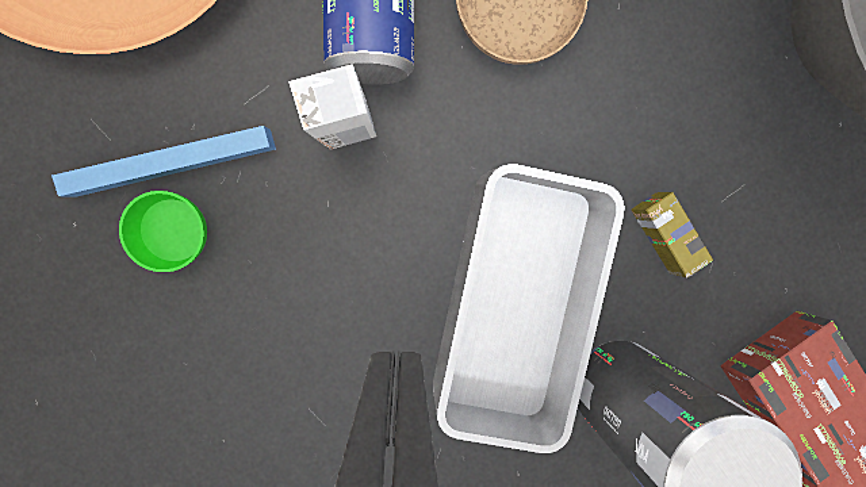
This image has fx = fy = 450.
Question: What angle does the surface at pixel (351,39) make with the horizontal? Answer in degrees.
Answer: Roughly 18°.

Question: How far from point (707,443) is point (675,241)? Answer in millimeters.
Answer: Roughly 137mm.

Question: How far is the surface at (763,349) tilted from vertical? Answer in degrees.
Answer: Roughly 0°.

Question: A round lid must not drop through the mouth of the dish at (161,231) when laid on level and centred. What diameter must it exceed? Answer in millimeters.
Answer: Roughly 47mm.

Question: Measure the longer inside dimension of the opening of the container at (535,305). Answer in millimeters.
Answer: Roughly 159mm.

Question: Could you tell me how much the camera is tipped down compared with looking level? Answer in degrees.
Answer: Roughly 84°.

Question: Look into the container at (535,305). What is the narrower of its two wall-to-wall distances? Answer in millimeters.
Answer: Roughly 75mm.

